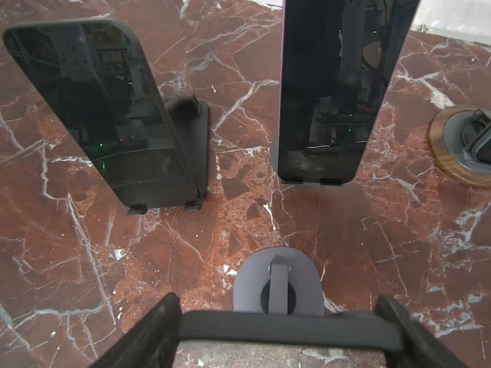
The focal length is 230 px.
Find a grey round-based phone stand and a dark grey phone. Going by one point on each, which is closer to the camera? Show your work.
Grey round-based phone stand: at (277, 277), depth ≈ 20.5 cm
Dark grey phone: at (82, 61), depth ≈ 13.3 cm
Depths: 13.3 < 20.5
Answer: dark grey phone
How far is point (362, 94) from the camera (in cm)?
15.1
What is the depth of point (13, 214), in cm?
24.4
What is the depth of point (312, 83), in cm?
14.8
